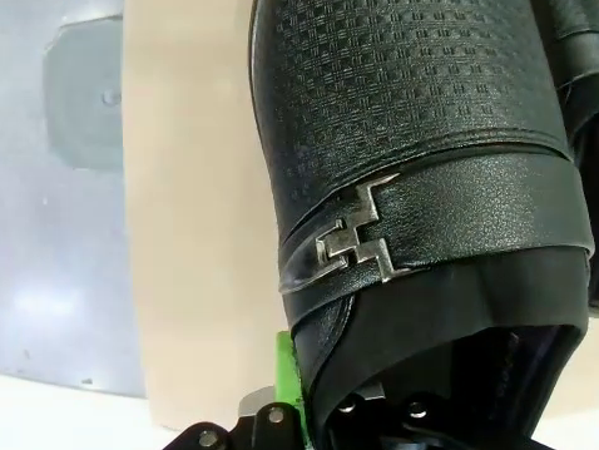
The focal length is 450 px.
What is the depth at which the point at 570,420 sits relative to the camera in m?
0.37

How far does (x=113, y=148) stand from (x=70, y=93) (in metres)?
0.12

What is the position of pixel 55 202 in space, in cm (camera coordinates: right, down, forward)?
(-67.8, -6.5, 113.7)

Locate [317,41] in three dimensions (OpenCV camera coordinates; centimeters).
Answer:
(0.5, -4.9, 11.4)

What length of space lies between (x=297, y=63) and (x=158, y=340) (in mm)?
245

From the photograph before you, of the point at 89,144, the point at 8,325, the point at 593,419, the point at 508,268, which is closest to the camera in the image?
the point at 508,268

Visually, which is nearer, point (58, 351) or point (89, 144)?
point (89, 144)

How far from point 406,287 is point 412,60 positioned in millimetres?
54

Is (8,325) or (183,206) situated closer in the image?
(183,206)

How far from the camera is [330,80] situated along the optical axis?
0.366 ft

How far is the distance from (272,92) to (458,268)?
2.82 inches

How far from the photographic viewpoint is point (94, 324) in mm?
1288

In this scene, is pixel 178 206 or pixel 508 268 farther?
pixel 178 206

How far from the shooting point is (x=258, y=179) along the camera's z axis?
26.4 centimetres

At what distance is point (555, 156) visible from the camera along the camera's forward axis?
0.10 m

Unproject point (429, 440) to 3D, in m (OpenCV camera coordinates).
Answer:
(0.029, 0.048, 0.090)

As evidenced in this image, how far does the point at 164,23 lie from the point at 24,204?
45.58 inches

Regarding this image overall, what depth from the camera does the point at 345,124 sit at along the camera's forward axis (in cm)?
10.8

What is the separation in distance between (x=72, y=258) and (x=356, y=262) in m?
1.30

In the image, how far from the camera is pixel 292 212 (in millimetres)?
116

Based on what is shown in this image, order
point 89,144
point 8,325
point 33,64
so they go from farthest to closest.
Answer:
point 8,325, point 33,64, point 89,144

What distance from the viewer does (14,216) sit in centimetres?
114.8

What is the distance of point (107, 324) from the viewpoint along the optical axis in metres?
1.29
